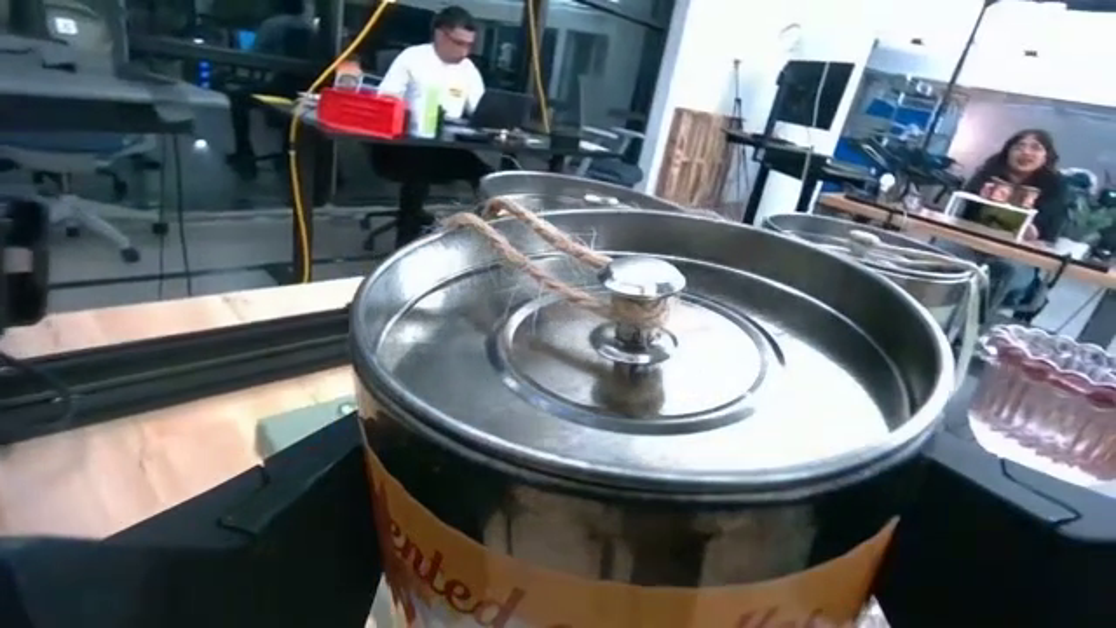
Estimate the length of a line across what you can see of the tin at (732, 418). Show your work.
Real span ≈ 7.0 cm
Edge pixels: (361, 418), (937, 418)
Span in pixels = 937 − 361 = 576 px
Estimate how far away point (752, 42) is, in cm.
464.3
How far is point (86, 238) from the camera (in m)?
2.560
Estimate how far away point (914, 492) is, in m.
0.069
